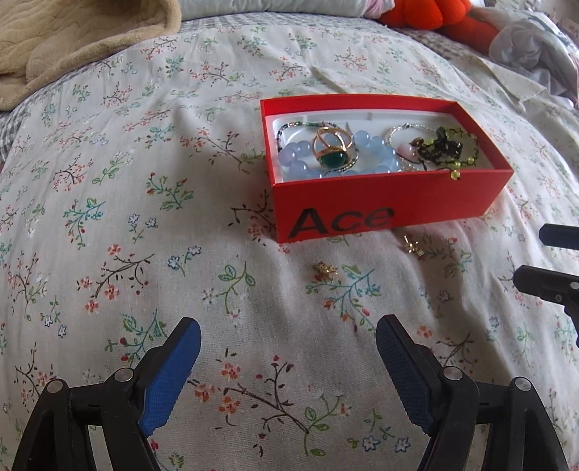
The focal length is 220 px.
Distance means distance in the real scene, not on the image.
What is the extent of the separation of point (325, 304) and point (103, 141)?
28.6 centimetres

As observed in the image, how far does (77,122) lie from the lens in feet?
0.933

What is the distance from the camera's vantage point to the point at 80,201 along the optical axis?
18.4 cm

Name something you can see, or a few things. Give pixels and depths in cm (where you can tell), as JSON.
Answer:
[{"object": "green stone", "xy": [331, 157], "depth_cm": 16.2}, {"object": "grey cloth", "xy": [535, 54]}, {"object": "blue bead bracelet", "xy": [300, 159]}, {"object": "red box", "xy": [383, 202], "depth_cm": 15.8}]

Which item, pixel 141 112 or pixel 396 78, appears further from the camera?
pixel 396 78

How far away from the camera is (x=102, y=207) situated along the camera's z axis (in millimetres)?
182

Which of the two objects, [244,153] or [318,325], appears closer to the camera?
[318,325]

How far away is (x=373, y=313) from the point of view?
0.500 feet

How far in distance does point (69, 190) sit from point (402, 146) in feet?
0.983

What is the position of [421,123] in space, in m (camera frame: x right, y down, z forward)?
(0.113, -0.104, 0.192)

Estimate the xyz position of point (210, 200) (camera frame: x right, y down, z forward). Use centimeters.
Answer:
(-5.9, -3.2, 19.0)

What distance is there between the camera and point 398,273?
0.552 feet

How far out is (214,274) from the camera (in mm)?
161

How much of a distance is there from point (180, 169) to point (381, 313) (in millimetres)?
190

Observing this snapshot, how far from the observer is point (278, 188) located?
0.136 m

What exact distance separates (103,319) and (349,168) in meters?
0.189

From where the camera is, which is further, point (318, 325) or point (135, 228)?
point (135, 228)

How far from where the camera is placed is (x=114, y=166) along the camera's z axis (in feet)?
0.680
